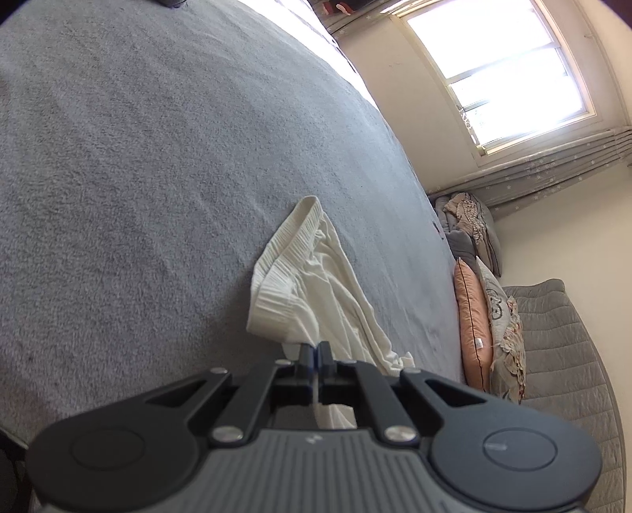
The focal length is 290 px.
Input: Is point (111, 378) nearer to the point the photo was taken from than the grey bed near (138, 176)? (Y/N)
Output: Y.
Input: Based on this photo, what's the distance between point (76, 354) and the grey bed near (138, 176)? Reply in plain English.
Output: ~12.8 cm
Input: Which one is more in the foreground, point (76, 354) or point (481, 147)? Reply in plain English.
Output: Point (76, 354), by the look of it.
